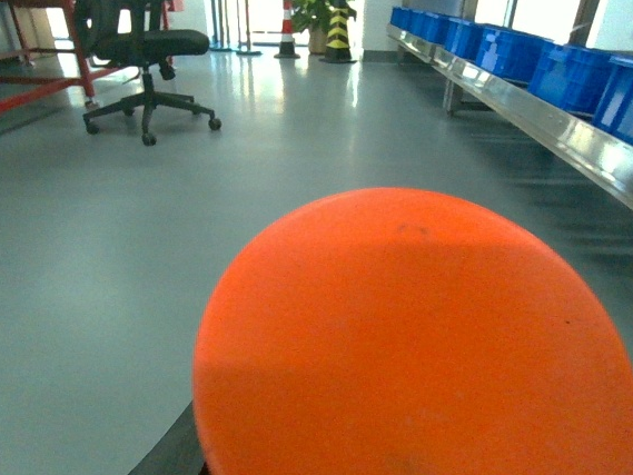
Q: Which of the point at (587, 117) and the point at (384, 276) is at the front, depth-wise?
A: point at (384, 276)
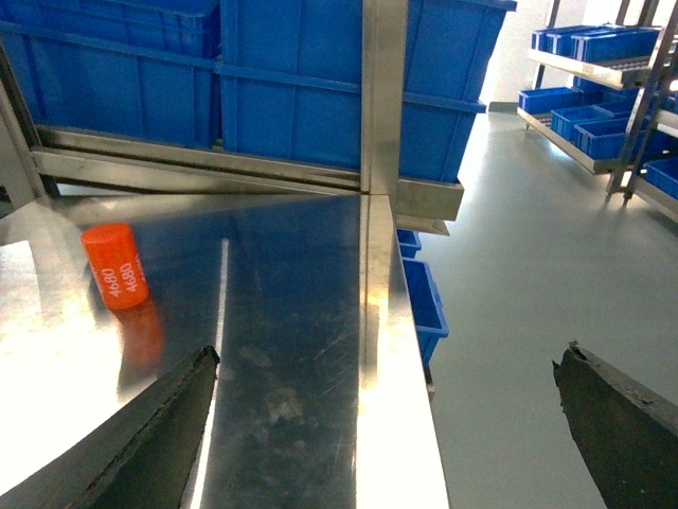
Q: Which of the capacitor at (116, 267) and the point at (376, 175) is at the front, depth-wise?
A: capacitor at (116, 267)
